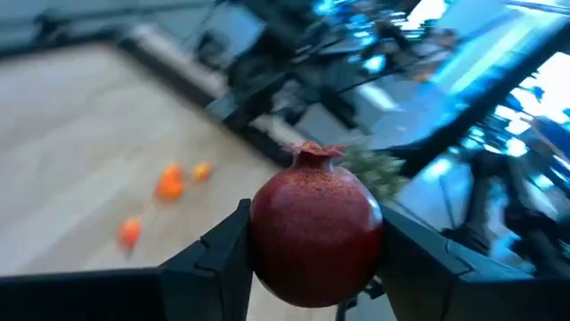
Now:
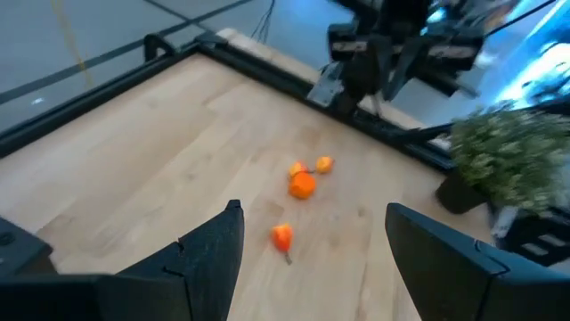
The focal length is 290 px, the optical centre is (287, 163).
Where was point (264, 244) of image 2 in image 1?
[110, 237]
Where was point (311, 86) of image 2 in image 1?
[215, 97]
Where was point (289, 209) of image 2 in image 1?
[147, 208]
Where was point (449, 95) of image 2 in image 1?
[349, 128]
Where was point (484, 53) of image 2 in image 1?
[391, 98]
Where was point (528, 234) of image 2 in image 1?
hidden
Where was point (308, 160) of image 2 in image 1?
[187, 165]
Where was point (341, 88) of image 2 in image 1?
[242, 104]
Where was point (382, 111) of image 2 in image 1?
[275, 132]
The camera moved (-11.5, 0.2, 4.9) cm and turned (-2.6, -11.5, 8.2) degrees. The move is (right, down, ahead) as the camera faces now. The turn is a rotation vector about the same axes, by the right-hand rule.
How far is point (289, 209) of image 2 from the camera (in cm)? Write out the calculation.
Match in image 1: (147, 208)
Lens distortion: small
Corrected for the turn = (147, 208) rotated by (2.6, 11.5, -8.2) degrees = (220, 206)
Parallax in x = 220 - 289 = -69 px
Pixels from centre = 220 - 287 = -67 px
Depth = (focal length * move right - pixels from centre * move ahead) / parallax = (290 * (-11.5) - (-67) * 4.9) / (-69) = (-3335 - (-328.3)) / (-69) = -3006.7 / (-69) = 43.6 cm
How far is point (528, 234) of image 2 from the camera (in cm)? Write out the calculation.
Match in image 1: hidden, so can't triangulate
Depth by eye ≈ 62.6 cm
